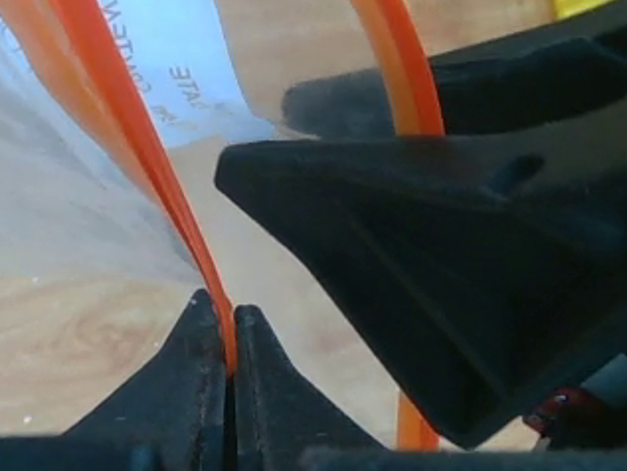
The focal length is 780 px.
Q: How much distance separates the camera from the point at (574, 398)?
A: 143 millimetres
Q: Estimate the camera's range to the point at (258, 359).
A: 109 millimetres
Q: Estimate the distance between the camera and the point at (392, 175).
A: 132 millimetres
Q: In this picture, how far from the camera is the point at (212, 355)?
A: 111 millimetres
Q: Tell me how far into the scene the point at (420, 155) sits, measured from the camera.
A: 133 millimetres
Q: Which has the larger distance to the camera, the point at (495, 398) or the point at (14, 448)?
A: the point at (495, 398)
Q: What is the true 3D distance from the point at (495, 398) to the point at (258, 359)?
A: 56 millimetres
Q: Judging from the image, how far is the point at (574, 398) from the point at (392, 175)?
A: 52 millimetres
